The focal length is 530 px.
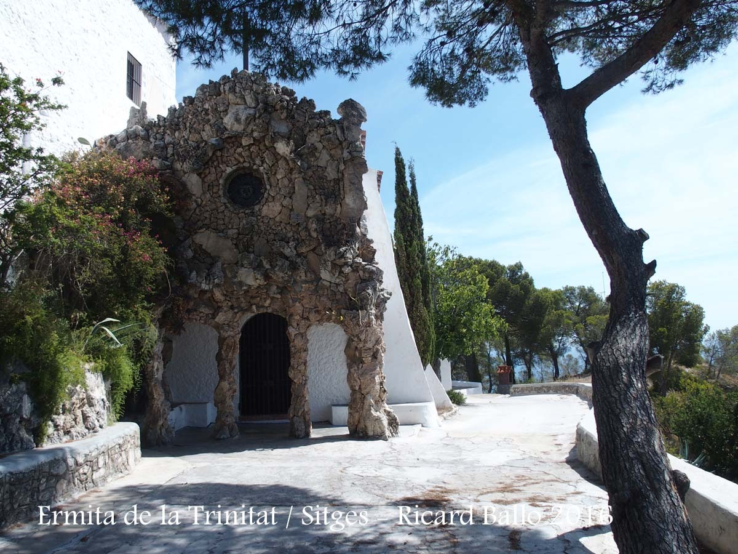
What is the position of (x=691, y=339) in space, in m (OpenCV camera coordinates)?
(15.12, 2.93, 24.67)

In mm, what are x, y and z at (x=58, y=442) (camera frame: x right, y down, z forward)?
(-3519, 1873, 5969)

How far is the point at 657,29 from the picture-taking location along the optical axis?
4910 mm

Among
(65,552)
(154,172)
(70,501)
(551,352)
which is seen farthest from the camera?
(551,352)

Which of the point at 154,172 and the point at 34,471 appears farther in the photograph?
the point at 154,172

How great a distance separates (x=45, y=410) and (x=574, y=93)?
6.44m

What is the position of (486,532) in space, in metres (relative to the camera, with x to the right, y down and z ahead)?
(1.06, 2.30, 4.75)

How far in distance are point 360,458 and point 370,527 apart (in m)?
3.49

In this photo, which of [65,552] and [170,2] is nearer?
[65,552]

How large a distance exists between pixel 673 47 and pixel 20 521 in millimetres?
9399

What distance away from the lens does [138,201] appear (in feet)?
30.4

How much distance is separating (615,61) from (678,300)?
23.6 metres

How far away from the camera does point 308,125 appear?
10672mm

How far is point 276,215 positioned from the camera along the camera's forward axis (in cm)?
1074

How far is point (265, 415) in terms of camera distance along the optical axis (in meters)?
12.6

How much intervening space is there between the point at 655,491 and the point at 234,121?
30.5 ft

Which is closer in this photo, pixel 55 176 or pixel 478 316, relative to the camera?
pixel 55 176

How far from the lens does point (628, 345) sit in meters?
4.09

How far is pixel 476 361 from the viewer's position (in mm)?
34719

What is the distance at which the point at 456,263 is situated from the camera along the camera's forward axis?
2541 cm

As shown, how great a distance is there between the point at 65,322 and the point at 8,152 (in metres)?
2.21

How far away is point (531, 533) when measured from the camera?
15.3 ft

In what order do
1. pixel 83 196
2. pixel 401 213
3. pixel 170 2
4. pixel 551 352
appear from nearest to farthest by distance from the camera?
pixel 170 2 < pixel 83 196 < pixel 401 213 < pixel 551 352
